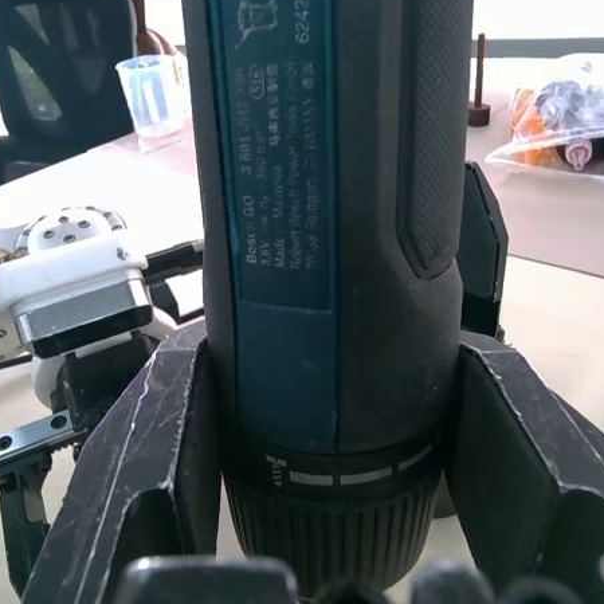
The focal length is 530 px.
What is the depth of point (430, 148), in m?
0.062
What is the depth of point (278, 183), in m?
0.063
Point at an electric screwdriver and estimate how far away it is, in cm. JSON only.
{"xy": [329, 63], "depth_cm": 5.8}
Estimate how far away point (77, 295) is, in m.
0.177
